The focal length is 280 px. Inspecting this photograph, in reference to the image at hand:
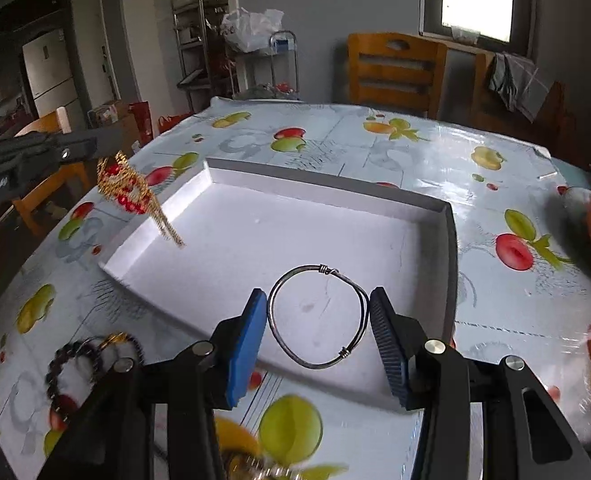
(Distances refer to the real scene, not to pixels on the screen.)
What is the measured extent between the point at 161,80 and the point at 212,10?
0.79 metres

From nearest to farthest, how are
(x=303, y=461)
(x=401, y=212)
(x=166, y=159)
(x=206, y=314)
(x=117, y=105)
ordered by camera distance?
(x=303, y=461)
(x=206, y=314)
(x=401, y=212)
(x=166, y=159)
(x=117, y=105)

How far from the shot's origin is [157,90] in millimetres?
1927

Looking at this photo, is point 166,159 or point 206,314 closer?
point 206,314

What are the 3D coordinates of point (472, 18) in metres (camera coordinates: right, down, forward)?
(0.753, -0.972, 0.711)

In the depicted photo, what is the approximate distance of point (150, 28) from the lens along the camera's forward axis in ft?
5.04

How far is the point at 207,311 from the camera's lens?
21.4 cm

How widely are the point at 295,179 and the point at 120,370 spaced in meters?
0.26

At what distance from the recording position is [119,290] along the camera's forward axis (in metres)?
0.24

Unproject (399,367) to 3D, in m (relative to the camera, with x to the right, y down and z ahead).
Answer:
(0.031, 0.039, 0.074)

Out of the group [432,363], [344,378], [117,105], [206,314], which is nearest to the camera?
[432,363]

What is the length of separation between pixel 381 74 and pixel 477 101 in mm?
414

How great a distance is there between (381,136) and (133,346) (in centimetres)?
44.2

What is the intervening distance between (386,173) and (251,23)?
1.02m

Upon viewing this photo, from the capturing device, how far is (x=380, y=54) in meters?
0.91

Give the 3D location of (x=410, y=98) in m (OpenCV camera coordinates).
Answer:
(0.483, -0.601, 0.984)

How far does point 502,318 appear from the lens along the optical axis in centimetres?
17.7

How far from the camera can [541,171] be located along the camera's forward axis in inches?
12.62

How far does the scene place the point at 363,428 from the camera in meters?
0.14

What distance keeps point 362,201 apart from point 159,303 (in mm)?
219

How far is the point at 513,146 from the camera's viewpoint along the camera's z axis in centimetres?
37.5

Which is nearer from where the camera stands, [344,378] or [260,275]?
[344,378]
